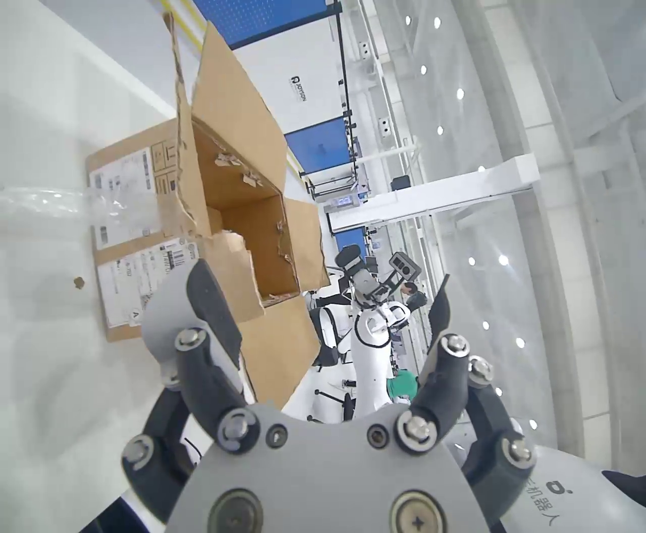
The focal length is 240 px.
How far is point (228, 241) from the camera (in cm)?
17.3
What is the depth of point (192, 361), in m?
0.075
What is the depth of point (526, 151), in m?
4.131
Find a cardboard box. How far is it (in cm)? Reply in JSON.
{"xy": [209, 171], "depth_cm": 38.5}
